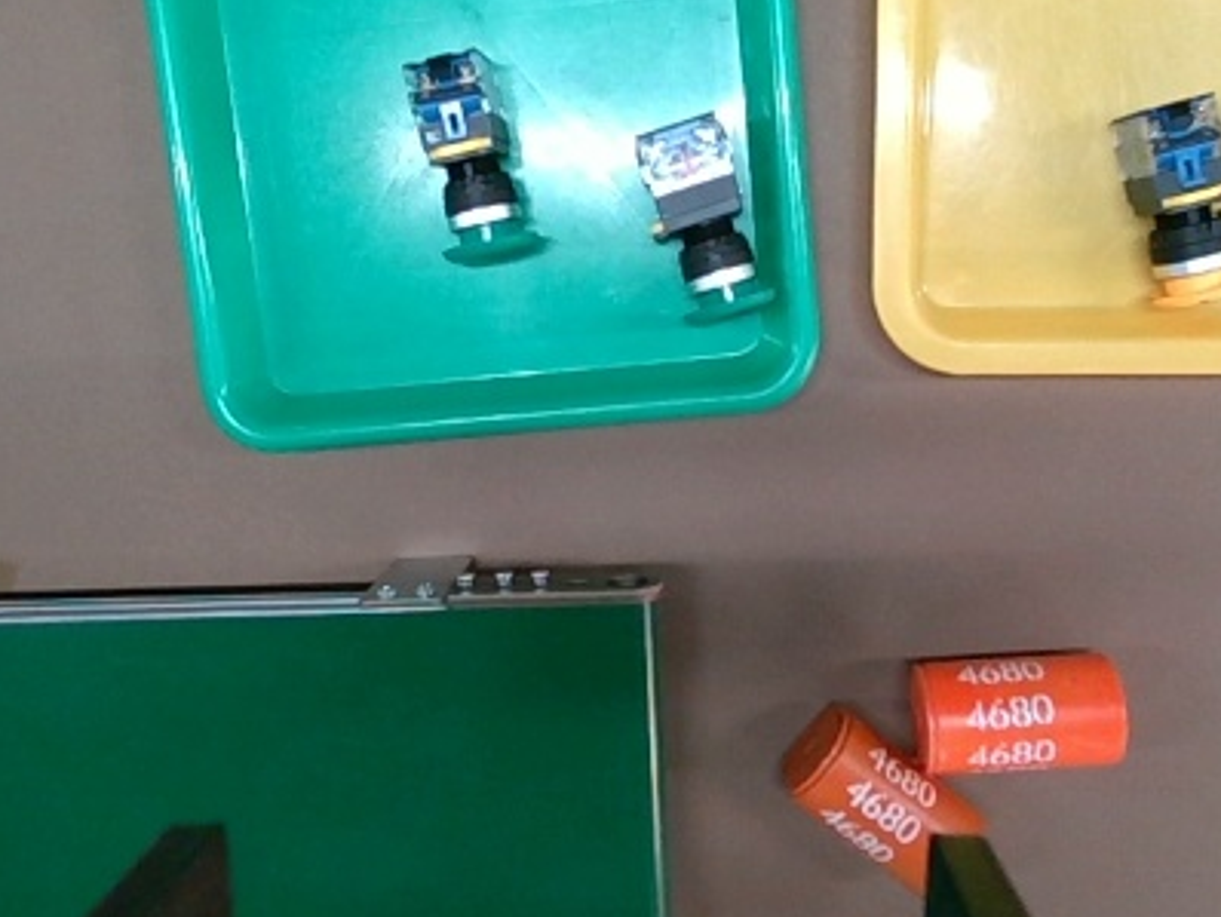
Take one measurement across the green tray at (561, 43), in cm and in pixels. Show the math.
Actual span ≈ 24.9 cm
Edges: (161, 73), (791, 26)
Span in the image = √((791 − 161)² + (73 − 26)²) = 632 px
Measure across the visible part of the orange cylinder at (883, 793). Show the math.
Actual span ≈ 4.1 cm
Edges: (847, 839), (908, 762)
Span in the image = √((908 − 847)² + (839 − 762)²) = 98 px
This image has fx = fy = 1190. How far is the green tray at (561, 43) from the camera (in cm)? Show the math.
Depth = focal length × actual span ÷ span in the image = 1190 × 24.9 ÷ 632 = 46.9 cm
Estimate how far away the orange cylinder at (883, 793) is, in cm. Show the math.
Depth = focal length × actual span ÷ span in the image = 1190 × 4.1 ÷ 98 = 49.8 cm
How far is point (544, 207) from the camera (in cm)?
49.4
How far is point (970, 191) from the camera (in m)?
0.49
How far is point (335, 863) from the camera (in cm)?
46.7
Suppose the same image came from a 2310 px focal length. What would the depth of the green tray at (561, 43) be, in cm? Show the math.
Depth = focal length × actual span ÷ span in the image = 2310 × 24.9 ÷ 632 = 91.0 cm
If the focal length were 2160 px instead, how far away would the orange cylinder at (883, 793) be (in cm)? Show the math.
Depth = focal length × actual span ÷ span in the image = 2160 × 4.1 ÷ 98 = 90.4 cm
